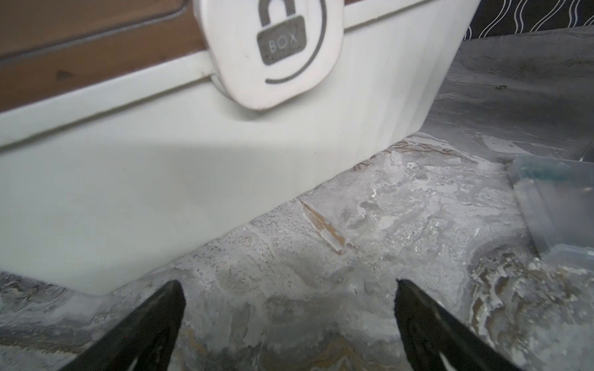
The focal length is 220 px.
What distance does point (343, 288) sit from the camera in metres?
0.152

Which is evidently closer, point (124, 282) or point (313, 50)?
point (313, 50)

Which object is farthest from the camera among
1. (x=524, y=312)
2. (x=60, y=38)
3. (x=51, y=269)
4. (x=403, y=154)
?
(x=403, y=154)

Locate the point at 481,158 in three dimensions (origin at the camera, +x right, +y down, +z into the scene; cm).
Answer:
(16.7, -2.4, 20.4)

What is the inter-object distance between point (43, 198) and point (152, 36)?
0.257 ft

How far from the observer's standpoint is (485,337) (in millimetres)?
132

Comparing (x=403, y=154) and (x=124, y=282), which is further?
(x=403, y=154)

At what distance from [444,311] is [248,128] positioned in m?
0.103

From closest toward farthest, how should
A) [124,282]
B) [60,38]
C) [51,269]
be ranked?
1. [60,38]
2. [51,269]
3. [124,282]

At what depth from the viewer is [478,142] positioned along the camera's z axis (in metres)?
0.216

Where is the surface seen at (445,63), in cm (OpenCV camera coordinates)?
(11.1, -8.6, 16.3)

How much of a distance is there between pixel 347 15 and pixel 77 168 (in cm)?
12.5

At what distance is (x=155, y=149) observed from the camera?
0.093m

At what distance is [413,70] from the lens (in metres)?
0.147

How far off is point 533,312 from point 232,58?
0.203 meters

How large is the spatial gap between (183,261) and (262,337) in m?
0.080

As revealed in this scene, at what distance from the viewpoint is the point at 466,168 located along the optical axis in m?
0.199

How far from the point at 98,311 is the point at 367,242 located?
0.198 m

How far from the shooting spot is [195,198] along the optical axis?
0.419ft

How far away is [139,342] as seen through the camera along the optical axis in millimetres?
73

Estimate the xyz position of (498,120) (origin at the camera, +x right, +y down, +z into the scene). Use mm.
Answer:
(208, -63, 231)

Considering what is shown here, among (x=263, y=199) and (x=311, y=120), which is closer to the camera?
(x=311, y=120)

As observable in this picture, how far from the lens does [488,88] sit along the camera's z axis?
264mm
